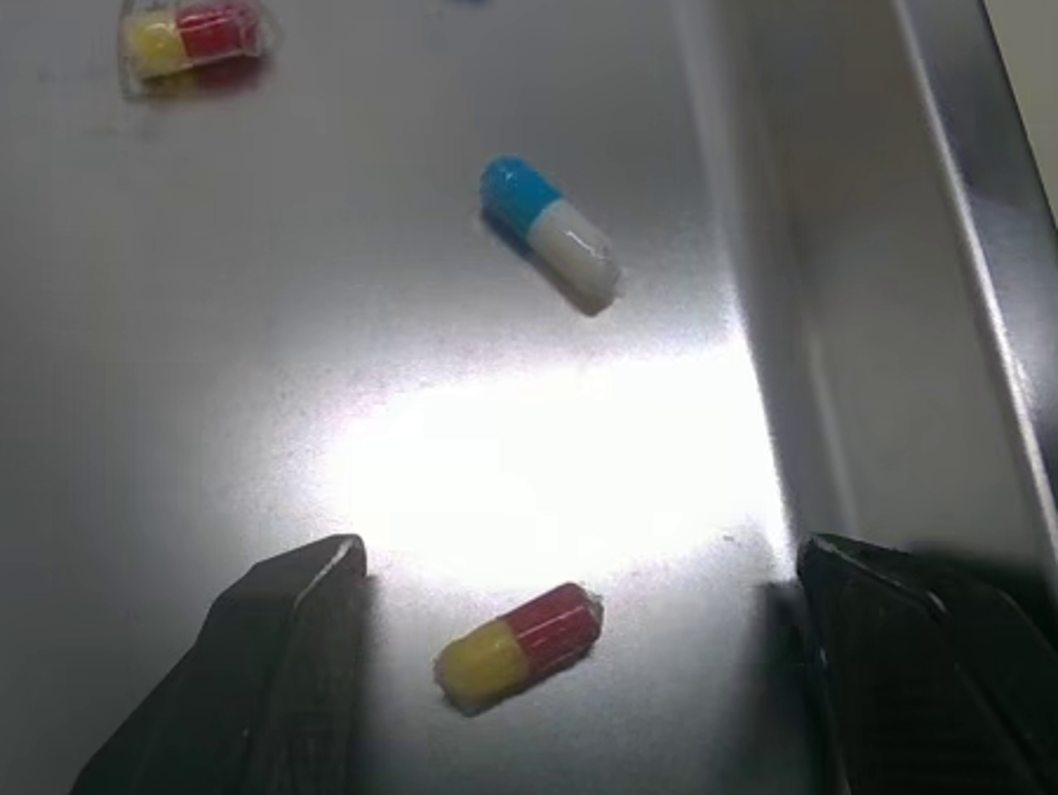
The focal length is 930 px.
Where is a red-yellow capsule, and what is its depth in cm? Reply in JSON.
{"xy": [520, 643], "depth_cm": 10.2}
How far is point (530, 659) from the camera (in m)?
0.101
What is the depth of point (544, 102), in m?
0.133
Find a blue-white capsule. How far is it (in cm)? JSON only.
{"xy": [548, 229], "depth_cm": 11.7}
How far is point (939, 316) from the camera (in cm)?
9.9
